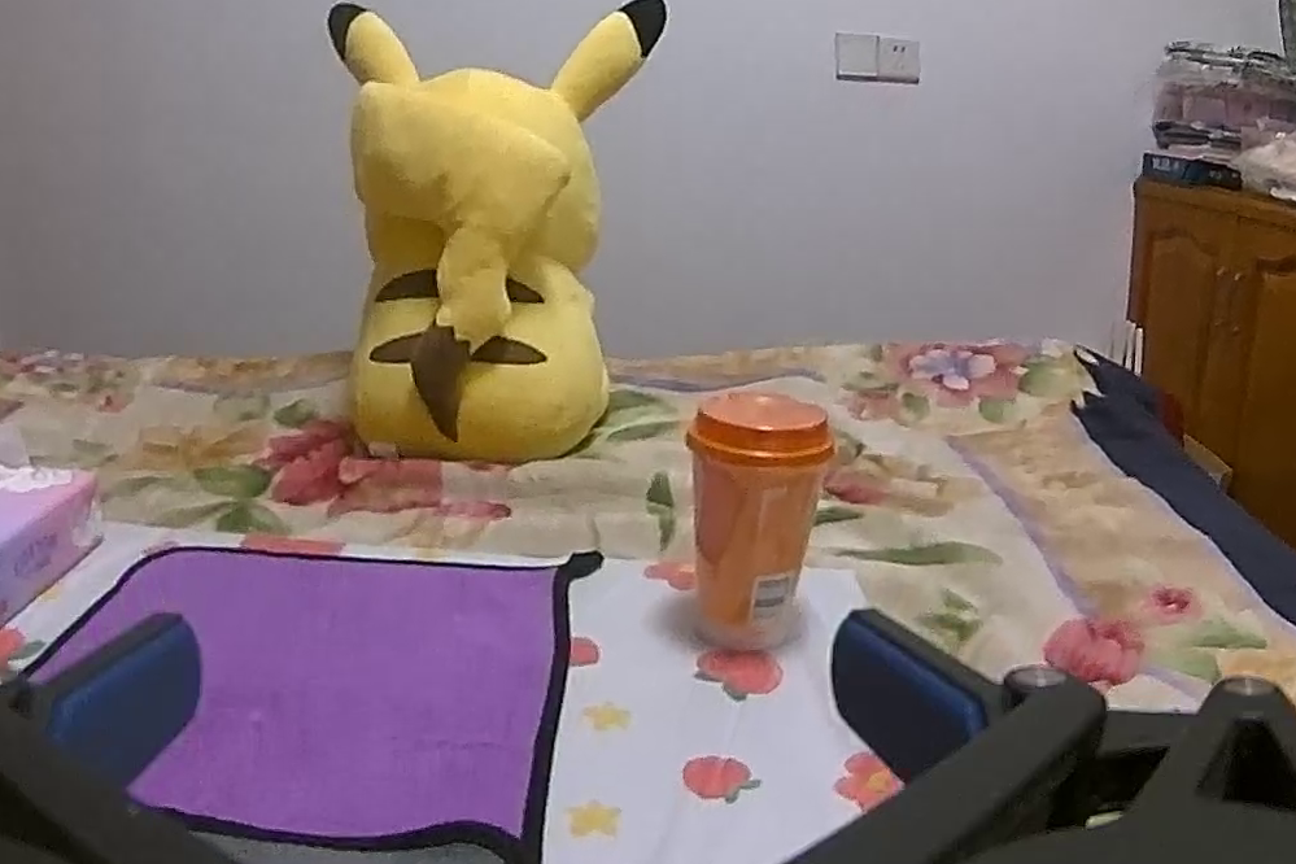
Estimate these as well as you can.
Input: To be at the yellow plush toy, must the orange cup go farther from the camera or closer to it?
Output: Farther.
Input: Going by the image alone, is the yellow plush toy on the right or the left of the orange cup?
Output: Left.
Input: With fingers that open to 40mm, is the orange cup too wide for the gripper to close around it? Yes or no?
Output: Yes.
